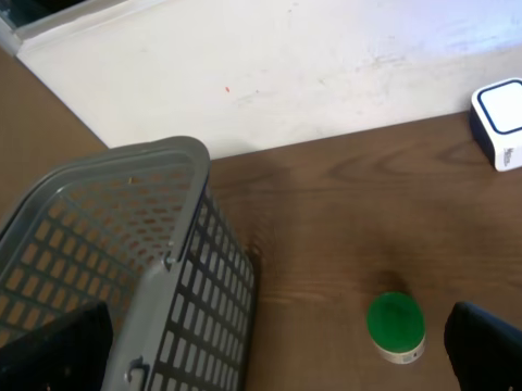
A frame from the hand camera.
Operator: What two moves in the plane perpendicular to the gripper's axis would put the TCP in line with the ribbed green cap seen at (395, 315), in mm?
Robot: The sideways and vertical offset from the gripper's axis to the ribbed green cap seen at (395, 315) is 140mm to the right and 236mm down.
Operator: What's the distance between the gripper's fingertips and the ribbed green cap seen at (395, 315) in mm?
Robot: From the end effector fingertips to the ribbed green cap seen at (395, 315) it is 365mm.
